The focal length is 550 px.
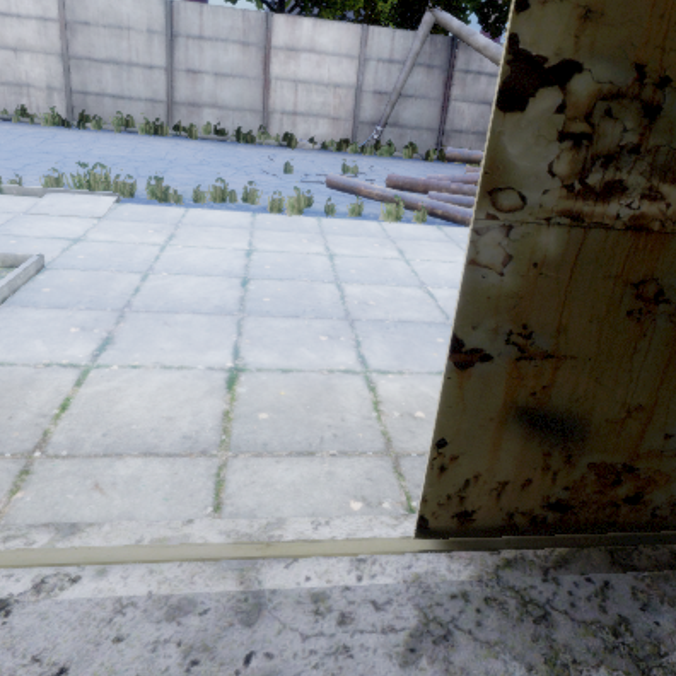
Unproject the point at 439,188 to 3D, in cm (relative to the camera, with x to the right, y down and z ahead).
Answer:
(215, -315, 1119)

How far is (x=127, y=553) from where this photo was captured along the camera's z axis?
2420 mm

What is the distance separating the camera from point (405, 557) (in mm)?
2541

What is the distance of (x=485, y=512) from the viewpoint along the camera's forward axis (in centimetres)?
259

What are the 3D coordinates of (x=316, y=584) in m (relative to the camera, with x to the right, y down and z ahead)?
(-0.08, 1.03, 2.38)

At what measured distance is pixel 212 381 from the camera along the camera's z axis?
394 cm

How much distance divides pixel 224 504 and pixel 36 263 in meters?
3.81

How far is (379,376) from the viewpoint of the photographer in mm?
4216

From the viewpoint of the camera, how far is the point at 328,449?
3.36 meters

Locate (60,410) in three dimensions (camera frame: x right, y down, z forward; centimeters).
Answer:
(-170, 44, 348)

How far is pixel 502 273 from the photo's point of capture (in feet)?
6.76

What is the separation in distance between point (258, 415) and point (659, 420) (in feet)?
7.51

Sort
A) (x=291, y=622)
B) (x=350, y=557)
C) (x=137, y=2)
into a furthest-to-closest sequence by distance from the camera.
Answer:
(x=137, y=2)
(x=350, y=557)
(x=291, y=622)

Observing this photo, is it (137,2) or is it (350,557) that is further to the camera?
(137,2)

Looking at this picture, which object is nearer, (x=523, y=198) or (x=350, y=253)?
(x=523, y=198)

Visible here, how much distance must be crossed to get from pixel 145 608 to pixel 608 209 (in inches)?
92.0

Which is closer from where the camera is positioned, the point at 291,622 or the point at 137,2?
the point at 291,622

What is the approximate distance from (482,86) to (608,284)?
17.4 metres

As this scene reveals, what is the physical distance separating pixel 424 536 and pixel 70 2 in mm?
18144

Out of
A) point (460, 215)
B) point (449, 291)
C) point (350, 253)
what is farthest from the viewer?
point (460, 215)

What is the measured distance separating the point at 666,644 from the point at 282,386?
2.59m

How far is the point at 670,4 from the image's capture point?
169 centimetres

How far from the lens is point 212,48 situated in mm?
16108
